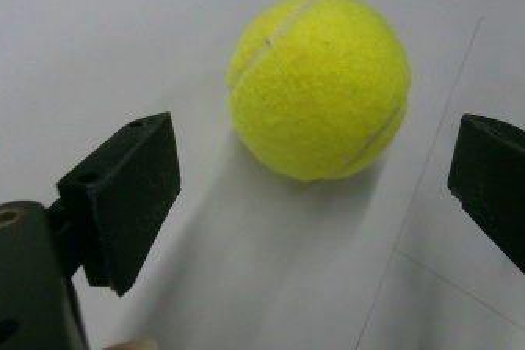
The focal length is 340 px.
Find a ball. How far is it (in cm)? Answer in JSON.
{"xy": [318, 88], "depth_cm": 9.8}
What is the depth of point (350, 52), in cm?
9.9
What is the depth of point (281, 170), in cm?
12.1
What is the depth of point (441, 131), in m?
0.180
